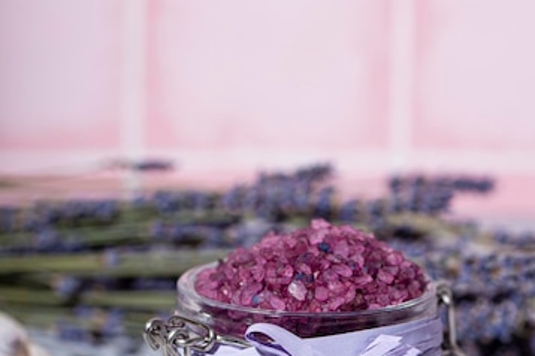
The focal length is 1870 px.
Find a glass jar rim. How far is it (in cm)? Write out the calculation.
Location: (269, 314)
Endpoints: (180, 296), (425, 305)
Span in pixels = sqrt((425 - 180)^2 + (305 - 296)^2) = 245 px
Real span ≈ 8.3 cm
Depth = focal length * real span / span in pixels = 1870 * 8.3 / 245 = 63.4 cm
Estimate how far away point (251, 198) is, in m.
0.786
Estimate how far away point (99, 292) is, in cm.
82.2
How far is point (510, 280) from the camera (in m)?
0.717
